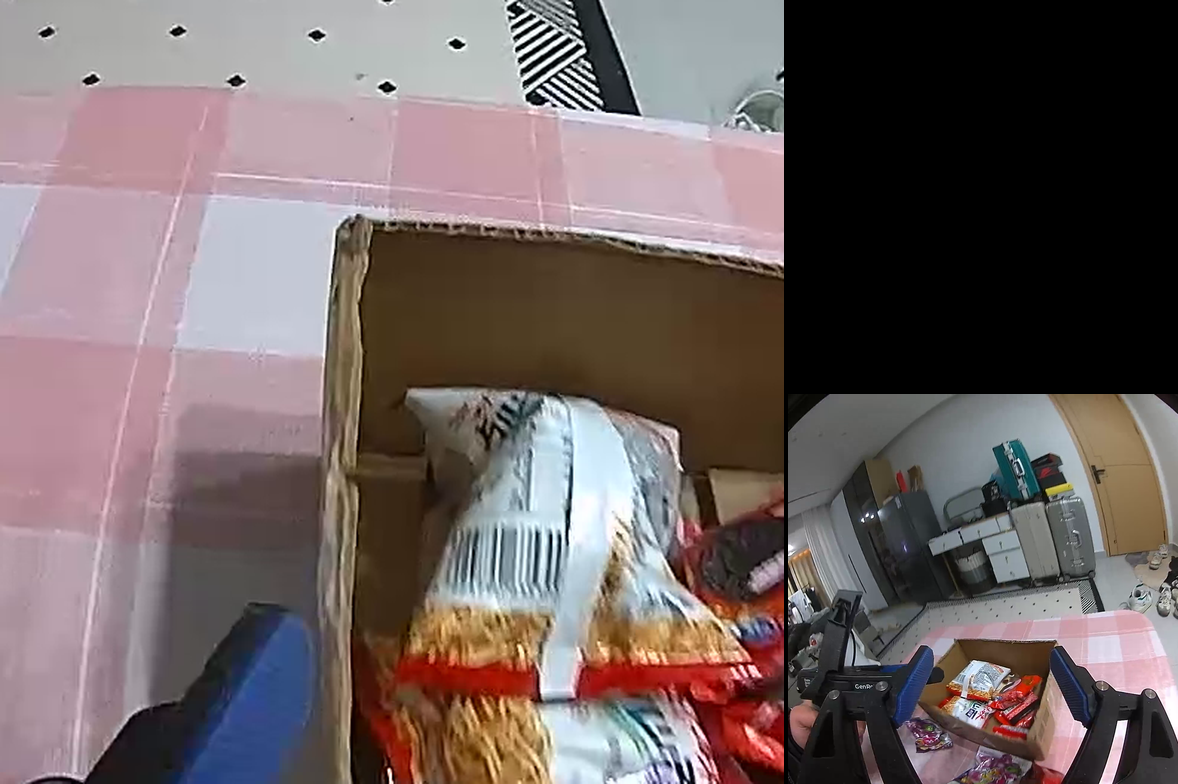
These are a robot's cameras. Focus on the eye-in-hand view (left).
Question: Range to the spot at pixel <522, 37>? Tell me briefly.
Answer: Estimated at 161.9 cm.

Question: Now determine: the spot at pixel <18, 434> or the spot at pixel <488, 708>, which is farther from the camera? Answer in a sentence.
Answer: The spot at pixel <18, 434> is more distant.

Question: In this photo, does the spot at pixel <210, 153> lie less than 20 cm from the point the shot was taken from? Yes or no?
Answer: No

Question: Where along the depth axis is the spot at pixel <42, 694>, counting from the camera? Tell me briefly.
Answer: Roughly 25.7 cm.

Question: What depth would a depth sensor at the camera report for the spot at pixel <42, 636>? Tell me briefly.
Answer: Looks like 26.8 cm.

